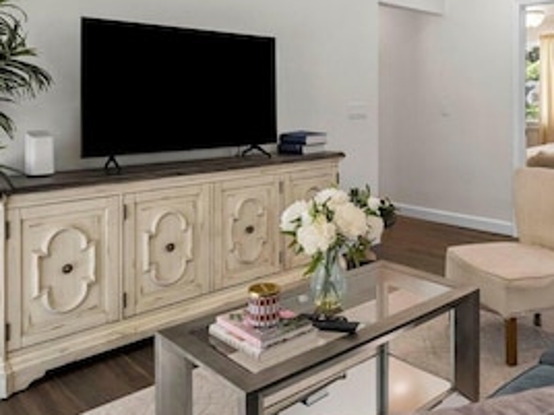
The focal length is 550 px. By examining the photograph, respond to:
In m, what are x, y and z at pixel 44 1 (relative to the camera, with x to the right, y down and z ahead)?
(-1.20, -1.11, 3.01)

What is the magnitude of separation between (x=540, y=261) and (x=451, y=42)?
3181 millimetres

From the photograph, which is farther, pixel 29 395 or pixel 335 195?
pixel 29 395

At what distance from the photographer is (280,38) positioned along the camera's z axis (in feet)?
12.9

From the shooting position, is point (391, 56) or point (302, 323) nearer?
point (302, 323)

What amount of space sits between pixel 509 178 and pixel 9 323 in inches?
158

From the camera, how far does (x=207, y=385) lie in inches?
105

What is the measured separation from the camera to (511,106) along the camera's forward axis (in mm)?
4736

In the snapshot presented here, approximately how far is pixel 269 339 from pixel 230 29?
2.45 metres

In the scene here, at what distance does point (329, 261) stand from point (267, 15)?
8.03 ft

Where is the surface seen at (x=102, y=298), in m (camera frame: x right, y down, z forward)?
(-0.81, 0.41, 2.96)

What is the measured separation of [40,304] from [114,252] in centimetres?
37

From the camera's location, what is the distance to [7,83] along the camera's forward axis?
2556 millimetres

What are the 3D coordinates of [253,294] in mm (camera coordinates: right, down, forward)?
(-58, 266, 1900)

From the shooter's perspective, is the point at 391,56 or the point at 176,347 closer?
the point at 176,347

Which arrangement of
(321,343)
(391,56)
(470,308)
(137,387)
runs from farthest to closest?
(391,56)
(137,387)
(470,308)
(321,343)

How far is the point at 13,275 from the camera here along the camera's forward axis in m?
2.70

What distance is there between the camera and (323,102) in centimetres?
424

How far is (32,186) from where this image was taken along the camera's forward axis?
2.64 metres

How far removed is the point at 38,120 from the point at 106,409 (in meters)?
1.49

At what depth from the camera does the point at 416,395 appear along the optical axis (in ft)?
7.01

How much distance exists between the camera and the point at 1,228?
8.61 feet

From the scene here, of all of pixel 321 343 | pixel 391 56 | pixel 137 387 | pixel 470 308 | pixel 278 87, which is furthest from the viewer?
pixel 391 56
